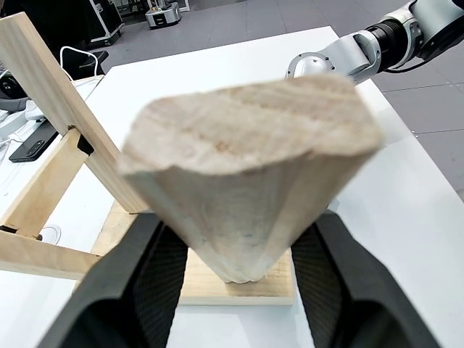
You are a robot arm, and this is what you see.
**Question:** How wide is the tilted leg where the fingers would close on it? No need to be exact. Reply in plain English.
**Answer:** The real width of the tilted leg is roughly 55mm.

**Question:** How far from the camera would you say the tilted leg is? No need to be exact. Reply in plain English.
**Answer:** The photo places the tilted leg at a depth of 41mm.

